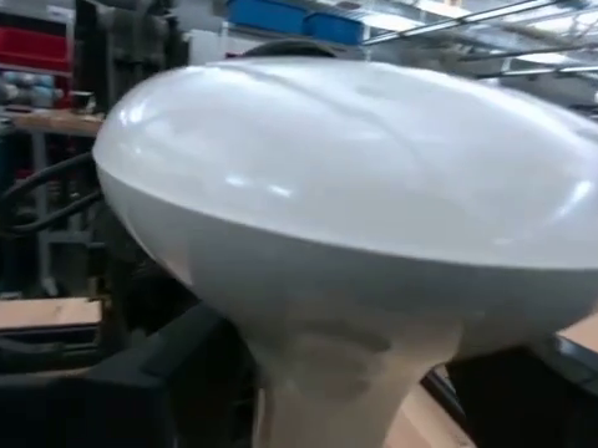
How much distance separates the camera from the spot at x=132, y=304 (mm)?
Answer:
Around 240 millimeters
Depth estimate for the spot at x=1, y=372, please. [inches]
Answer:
Around 17.4 inches
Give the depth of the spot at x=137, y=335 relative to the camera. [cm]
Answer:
Around 24.2 centimeters
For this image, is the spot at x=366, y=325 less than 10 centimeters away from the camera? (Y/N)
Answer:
Y
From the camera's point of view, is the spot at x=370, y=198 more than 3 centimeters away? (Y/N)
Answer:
Y
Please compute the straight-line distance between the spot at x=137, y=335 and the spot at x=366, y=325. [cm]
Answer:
Around 21.4 centimeters
